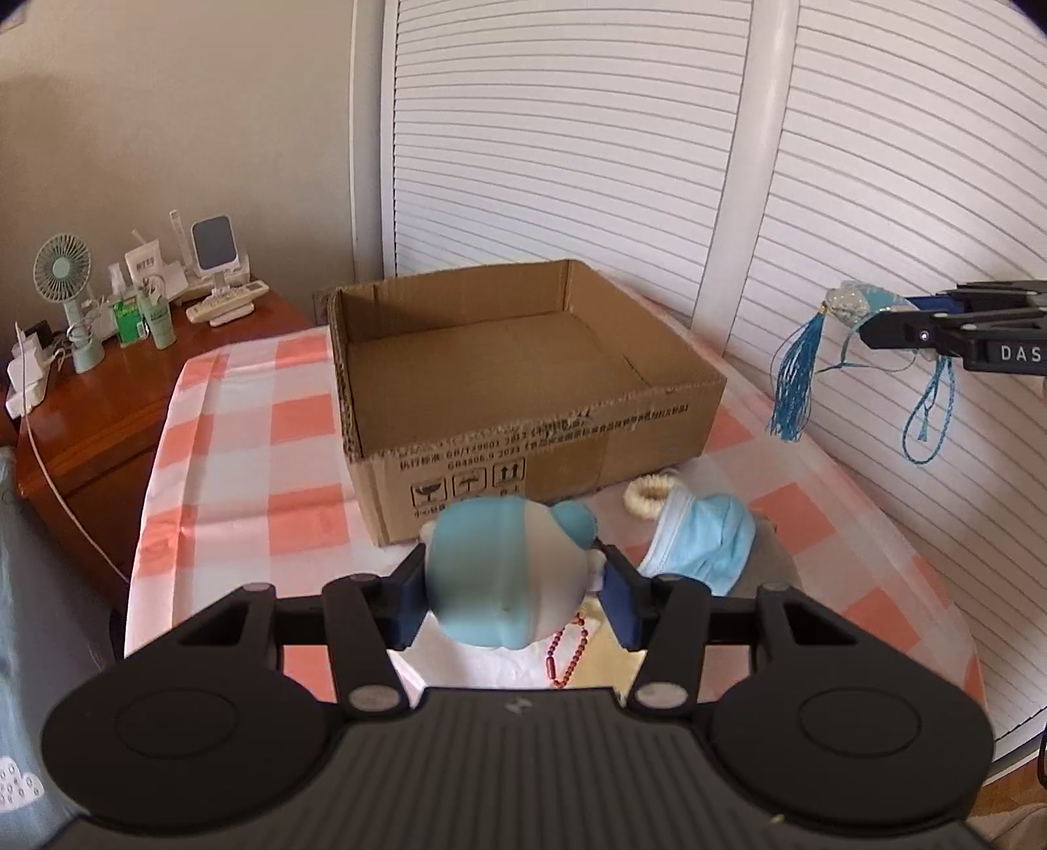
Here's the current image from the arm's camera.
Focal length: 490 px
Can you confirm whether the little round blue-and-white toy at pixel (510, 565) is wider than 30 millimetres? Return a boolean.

true

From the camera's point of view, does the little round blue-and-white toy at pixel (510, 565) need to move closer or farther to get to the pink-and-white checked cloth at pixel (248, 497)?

farther

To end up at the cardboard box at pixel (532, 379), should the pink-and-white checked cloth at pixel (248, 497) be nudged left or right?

right

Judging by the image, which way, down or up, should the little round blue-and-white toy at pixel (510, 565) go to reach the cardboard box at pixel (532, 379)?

up

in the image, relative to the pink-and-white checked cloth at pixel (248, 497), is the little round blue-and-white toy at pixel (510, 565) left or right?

right

